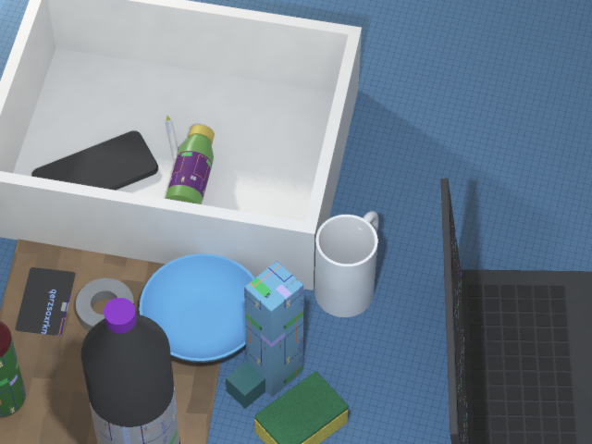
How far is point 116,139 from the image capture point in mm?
2211

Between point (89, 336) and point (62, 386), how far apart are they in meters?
0.265

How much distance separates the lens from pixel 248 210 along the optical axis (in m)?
2.165

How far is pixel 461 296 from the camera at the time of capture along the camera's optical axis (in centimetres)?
205.9

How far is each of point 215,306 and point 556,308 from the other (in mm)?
390

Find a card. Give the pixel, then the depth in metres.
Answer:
(45, 302), 2.093 metres

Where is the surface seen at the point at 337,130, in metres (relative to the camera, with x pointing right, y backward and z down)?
(0.047, -2.085, -0.105)

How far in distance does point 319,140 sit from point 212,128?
0.133 meters

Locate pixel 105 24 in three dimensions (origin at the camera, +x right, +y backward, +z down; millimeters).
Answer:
(-234, -2239, -243)

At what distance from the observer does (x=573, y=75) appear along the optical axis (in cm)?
228.3

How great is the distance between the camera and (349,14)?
7.664ft

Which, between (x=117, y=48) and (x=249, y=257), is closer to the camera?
(x=249, y=257)

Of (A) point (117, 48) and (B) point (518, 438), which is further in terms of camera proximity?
(A) point (117, 48)

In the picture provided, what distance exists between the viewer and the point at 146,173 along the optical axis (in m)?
2.184

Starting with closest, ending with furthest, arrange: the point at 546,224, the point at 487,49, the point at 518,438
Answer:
1. the point at 518,438
2. the point at 546,224
3. the point at 487,49

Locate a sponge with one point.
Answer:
(302, 413)

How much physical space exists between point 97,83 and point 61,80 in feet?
0.149

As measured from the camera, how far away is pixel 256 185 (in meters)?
2.185

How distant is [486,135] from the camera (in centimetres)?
223.1
